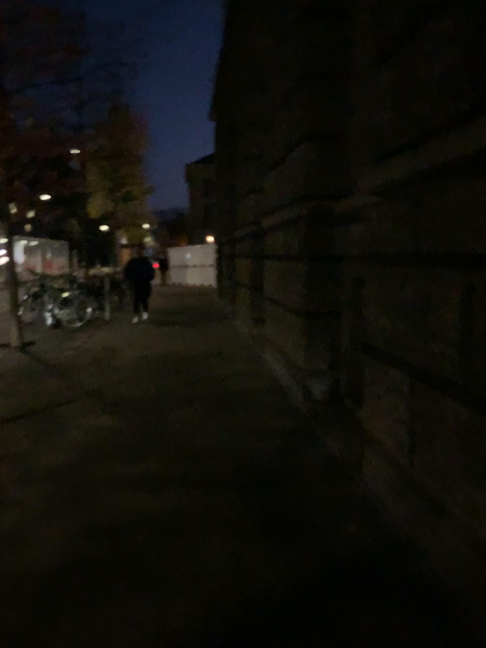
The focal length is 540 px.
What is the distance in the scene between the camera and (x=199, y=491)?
310 cm

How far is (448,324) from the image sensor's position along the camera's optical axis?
6.97 feet

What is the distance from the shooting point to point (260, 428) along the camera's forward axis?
4.22 m

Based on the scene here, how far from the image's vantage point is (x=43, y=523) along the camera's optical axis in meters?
2.75

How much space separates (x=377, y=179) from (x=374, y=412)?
1250 mm

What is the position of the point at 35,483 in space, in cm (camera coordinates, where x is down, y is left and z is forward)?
(100, 124, 327)

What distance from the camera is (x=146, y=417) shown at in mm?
4562

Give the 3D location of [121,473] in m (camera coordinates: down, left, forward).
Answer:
(0.97, 0.75, 3.38)

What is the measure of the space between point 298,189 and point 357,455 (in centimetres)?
248

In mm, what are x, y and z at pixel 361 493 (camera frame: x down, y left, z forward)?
(972, -660, 2986)

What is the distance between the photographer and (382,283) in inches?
111

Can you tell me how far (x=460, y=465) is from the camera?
6.66 feet

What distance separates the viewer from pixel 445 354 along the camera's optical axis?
7.07ft

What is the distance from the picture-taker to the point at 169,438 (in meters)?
4.02
